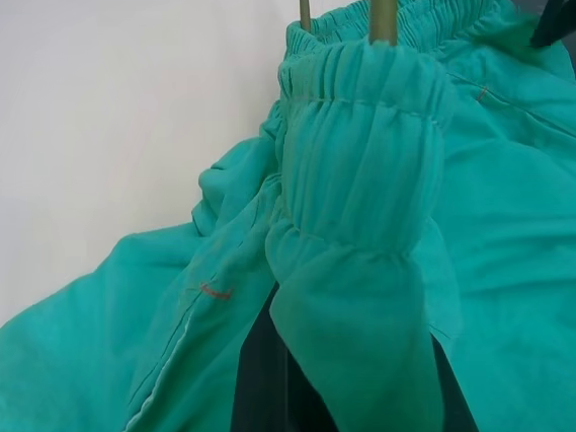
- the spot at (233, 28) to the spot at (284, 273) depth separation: 8.3 inches
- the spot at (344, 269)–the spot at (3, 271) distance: 7.9 inches
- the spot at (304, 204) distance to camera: 2.5 inches
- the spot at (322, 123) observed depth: 2.4 inches
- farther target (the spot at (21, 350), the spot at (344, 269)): the spot at (21, 350)
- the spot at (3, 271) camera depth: 7.6 inches
